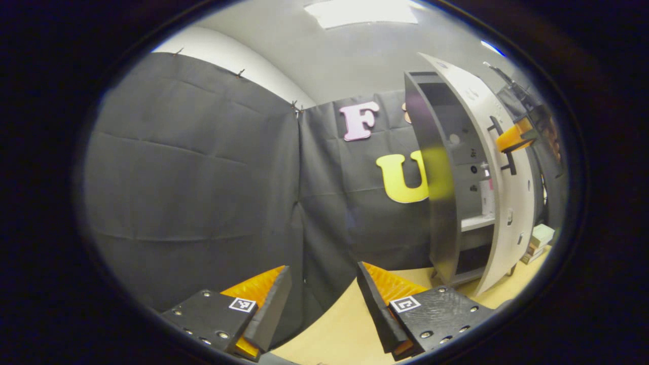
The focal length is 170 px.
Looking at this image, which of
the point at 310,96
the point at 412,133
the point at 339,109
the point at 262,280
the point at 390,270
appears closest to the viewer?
the point at 262,280

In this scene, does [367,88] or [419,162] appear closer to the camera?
[419,162]

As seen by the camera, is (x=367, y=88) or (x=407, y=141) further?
(x=367, y=88)

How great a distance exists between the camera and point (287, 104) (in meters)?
1.233

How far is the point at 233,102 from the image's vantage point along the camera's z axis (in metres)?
0.735

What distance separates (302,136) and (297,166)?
0.291 m

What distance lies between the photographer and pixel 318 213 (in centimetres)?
102.2

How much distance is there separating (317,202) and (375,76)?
100.04 inches

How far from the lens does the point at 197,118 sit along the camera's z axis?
0.532 m

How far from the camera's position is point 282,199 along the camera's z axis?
951 millimetres

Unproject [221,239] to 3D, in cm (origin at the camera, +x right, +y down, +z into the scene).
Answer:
(-42.8, 26.4, 55.3)

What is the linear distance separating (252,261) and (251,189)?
1.350ft

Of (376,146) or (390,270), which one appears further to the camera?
(376,146)

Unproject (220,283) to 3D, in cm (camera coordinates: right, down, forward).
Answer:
(-43.3, 47.2, 45.7)

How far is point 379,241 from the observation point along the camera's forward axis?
2.795ft

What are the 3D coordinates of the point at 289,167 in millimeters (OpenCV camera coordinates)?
(-227, -130, 1084)

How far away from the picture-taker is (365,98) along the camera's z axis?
3.672 ft

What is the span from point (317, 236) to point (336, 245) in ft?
0.454

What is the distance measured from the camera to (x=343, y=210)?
3.184 feet

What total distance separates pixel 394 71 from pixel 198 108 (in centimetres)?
270.7

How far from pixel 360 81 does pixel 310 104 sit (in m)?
1.037

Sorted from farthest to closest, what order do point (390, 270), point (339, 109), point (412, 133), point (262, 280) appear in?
point (339, 109), point (412, 133), point (390, 270), point (262, 280)

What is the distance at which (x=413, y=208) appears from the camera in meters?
0.802
